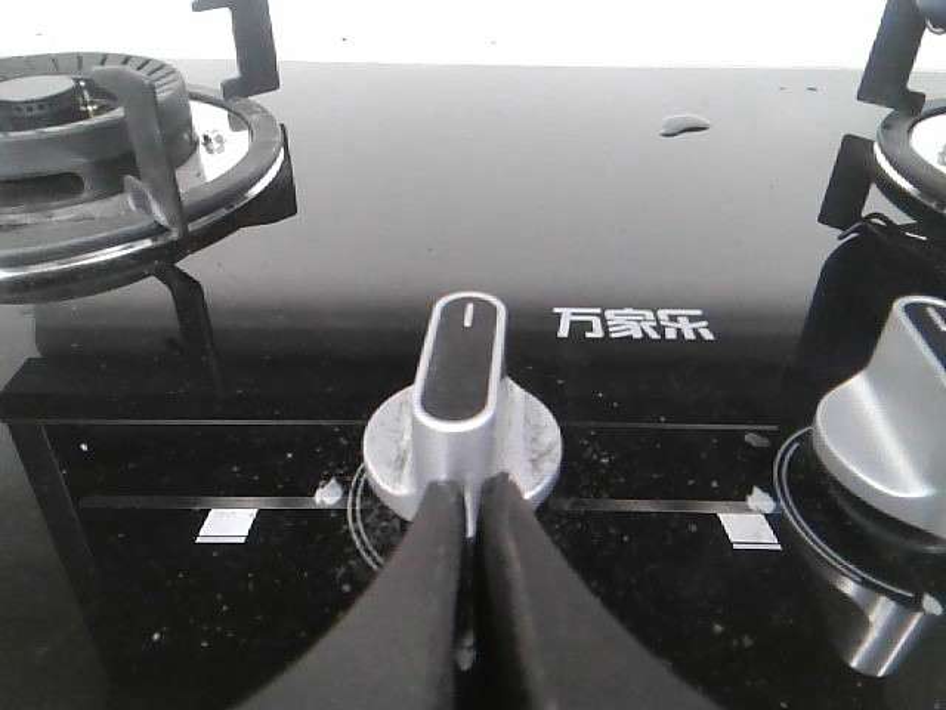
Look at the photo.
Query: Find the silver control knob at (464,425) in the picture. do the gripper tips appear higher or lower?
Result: lower
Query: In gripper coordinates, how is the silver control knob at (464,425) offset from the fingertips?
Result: left by 0.1cm, then up by 1.0cm, then forward by 1.8cm
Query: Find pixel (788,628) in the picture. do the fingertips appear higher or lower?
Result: higher
